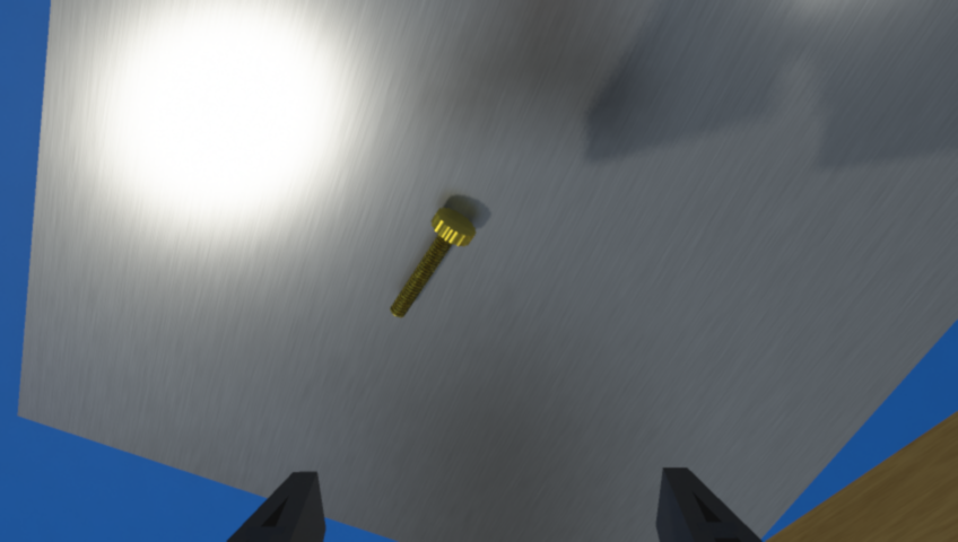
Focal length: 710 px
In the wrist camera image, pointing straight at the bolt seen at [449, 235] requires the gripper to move up.
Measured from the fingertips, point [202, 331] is 16.7 centimeters away.
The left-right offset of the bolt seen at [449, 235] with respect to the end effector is 1.2 centimeters to the left.
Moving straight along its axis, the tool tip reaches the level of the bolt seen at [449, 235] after 10.0 centimeters.
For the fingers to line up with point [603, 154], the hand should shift 3.6 centimeters to the right.
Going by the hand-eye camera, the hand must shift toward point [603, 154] up.
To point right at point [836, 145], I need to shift 10.5 centimeters to the right and 3.9 centimeters up.
